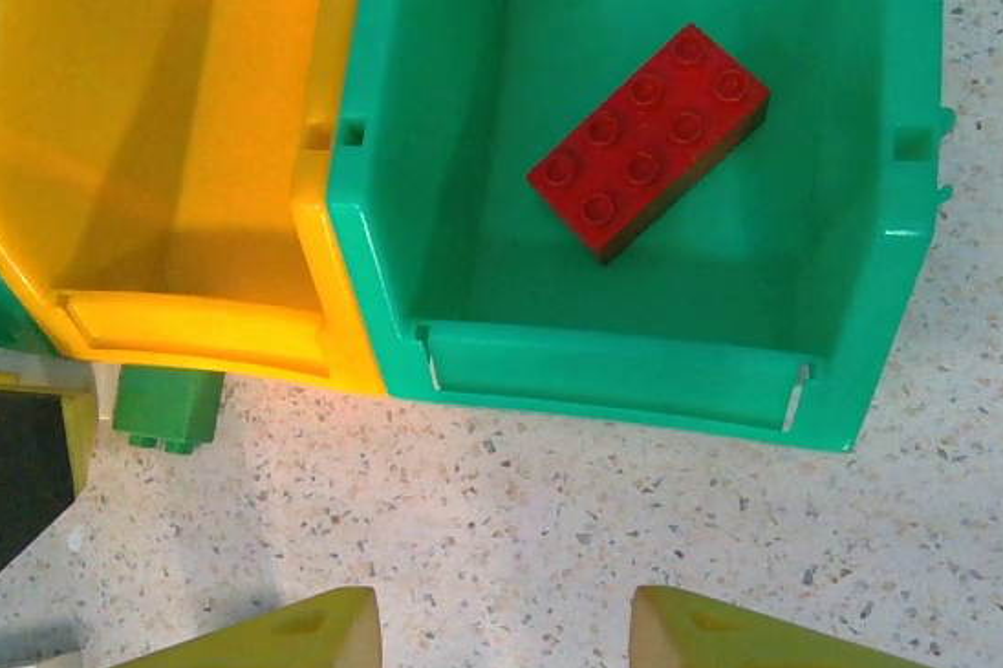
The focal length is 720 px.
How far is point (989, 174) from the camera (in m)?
0.194
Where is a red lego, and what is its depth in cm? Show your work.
Location: (647, 140)
Edge pixels: (564, 222), (737, 61)
Size in pixels = √((737 − 564)² + (222 − 61)²) = 236 px
Actual size ≈ 6.4 cm
Depth = focal length × actual size ÷ size in pixels = 720 × 6.4 ÷ 236 = 19.5 cm
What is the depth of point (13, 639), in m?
0.270
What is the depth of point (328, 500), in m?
0.240
